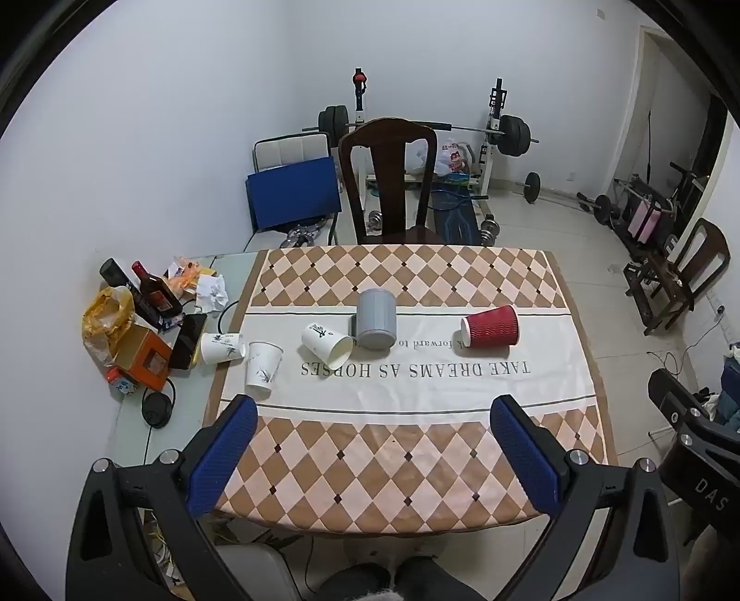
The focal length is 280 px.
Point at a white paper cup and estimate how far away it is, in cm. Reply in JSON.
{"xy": [326, 342], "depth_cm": 51.8}
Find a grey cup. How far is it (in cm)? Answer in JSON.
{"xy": [376, 318], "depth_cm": 53.2}
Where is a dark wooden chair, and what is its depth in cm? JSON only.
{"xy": [388, 180], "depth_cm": 109.9}
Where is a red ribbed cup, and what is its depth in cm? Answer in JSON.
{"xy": [491, 326], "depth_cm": 51.9}
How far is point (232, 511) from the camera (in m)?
0.38
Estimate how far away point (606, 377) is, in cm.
116.6
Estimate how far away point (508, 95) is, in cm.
152.0
